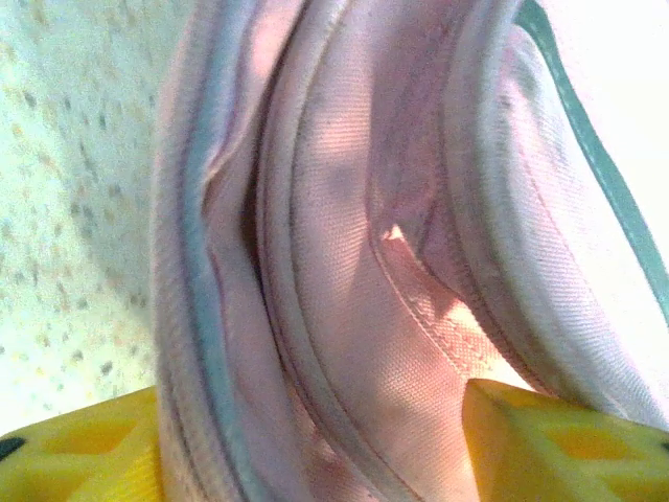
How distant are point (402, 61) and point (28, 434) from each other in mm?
114

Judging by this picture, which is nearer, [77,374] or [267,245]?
[267,245]

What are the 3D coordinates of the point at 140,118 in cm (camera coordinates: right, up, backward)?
(-5.7, 3.9, -11.8)

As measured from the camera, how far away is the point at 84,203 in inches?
4.50

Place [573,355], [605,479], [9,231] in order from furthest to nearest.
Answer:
[9,231], [573,355], [605,479]

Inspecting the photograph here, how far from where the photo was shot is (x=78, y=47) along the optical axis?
110mm

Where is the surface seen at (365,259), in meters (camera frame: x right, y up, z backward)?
(0.008, -0.002, -0.102)

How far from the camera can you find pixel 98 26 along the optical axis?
0.365 feet

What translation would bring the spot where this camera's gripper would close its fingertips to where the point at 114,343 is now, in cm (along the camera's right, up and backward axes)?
(-6.7, 0.6, -2.8)

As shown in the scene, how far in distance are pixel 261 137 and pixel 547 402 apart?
8.0cm

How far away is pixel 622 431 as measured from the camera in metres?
0.066

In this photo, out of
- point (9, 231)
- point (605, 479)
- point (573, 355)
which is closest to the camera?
point (605, 479)

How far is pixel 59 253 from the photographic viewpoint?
0.113 meters

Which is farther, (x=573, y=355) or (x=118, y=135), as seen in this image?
(x=118, y=135)

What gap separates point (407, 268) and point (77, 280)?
0.093 meters

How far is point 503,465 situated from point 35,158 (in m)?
0.133

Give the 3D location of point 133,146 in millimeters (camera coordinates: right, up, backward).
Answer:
(-59, 30, -118)

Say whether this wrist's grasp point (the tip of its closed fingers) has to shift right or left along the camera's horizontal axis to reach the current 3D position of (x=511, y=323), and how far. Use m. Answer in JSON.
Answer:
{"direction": "right", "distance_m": 0.036}

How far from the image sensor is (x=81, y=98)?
11.1 cm

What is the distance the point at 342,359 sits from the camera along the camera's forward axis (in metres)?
0.096

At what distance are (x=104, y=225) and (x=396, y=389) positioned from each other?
94mm

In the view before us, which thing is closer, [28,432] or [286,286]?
[28,432]

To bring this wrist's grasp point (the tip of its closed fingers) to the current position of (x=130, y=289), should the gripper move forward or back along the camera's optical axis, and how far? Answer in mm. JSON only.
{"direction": "forward", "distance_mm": 28}

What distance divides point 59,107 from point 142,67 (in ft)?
0.082

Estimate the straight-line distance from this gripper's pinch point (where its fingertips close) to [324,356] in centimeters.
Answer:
1.1

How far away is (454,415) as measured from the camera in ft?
0.346

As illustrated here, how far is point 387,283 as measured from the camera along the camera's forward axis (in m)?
0.105
